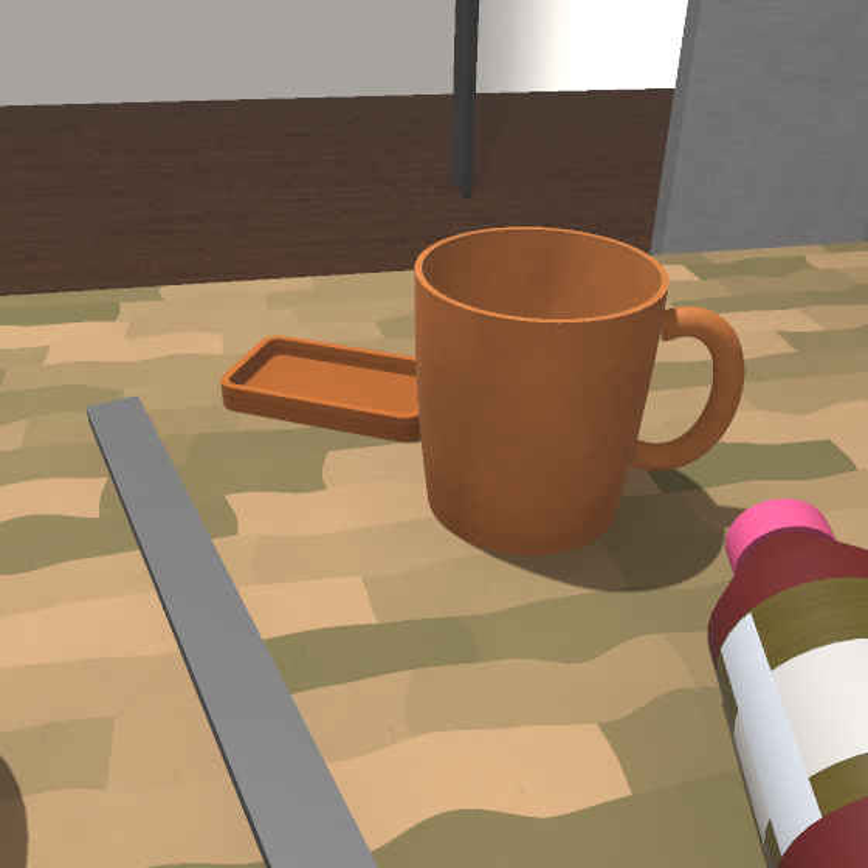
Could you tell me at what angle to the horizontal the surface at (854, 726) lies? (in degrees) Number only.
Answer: 29
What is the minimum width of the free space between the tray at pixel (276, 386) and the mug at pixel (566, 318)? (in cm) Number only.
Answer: 1.8
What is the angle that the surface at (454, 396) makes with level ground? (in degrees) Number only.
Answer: 88
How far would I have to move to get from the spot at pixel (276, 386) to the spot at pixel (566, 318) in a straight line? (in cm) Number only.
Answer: 13.4
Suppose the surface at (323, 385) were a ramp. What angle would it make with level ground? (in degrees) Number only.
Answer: 0
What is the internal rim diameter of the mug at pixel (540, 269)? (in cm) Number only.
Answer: 7.6
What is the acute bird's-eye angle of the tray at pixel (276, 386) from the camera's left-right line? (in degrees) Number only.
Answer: 18
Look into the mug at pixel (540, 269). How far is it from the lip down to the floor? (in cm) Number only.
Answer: 8.5
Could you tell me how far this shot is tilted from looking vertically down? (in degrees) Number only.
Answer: 58
